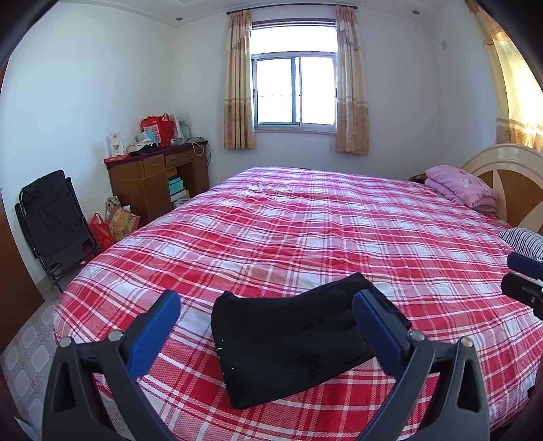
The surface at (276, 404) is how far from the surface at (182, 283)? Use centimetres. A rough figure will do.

27

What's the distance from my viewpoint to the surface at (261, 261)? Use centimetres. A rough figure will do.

45

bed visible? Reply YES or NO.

YES

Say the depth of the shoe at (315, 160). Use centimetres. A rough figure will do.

not in the image

